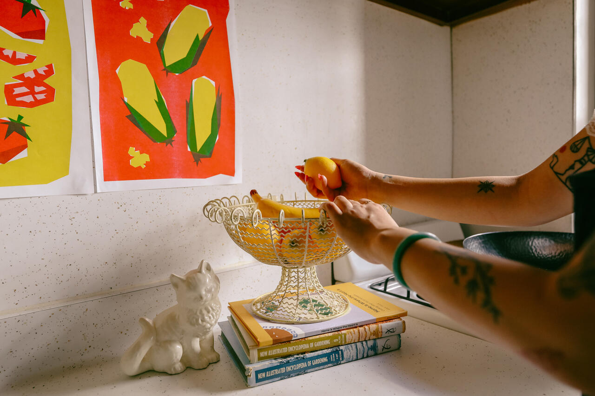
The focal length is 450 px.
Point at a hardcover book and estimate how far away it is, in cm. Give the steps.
Position in the image: (301, 358)
Edges: (235, 362), (399, 346)
Size in pixels = √((399 - 235)² + (362 - 346)²) = 165 px
True size ≈ 26.5 cm
Depth = focal length × true size / size in pixels = 450 × 26.5 / 165 = 72.3 cm
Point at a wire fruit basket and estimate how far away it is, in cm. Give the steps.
Position in the image: (286, 255)
Edges: (236, 197), (336, 317)
Size in pixels = √((336 - 236)² + (317 - 197)²) = 156 px
True size ≈ 26.3 cm
Depth = focal length × true size / size in pixels = 450 × 26.3 / 156 = 75.9 cm
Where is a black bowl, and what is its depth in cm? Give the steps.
Position in the image: (526, 247)
Edges: (463, 242), (573, 250)
Size in pixels = √((573 - 463)² + (250 - 242)²) = 110 px
True size ≈ 24.7 cm
Depth = focal length × true size / size in pixels = 450 × 24.7 / 110 = 101.0 cm
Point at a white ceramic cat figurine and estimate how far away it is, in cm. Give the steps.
Position in the image: (180, 327)
Edges: (135, 374), (216, 276)
Size in pixels = √((216 - 135)² + (374 - 276)²) = 127 px
True size ≈ 20.3 cm
Depth = focal length × true size / size in pixels = 450 × 20.3 / 127 = 71.9 cm
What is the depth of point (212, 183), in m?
0.92
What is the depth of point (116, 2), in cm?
79.5
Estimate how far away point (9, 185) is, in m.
0.71
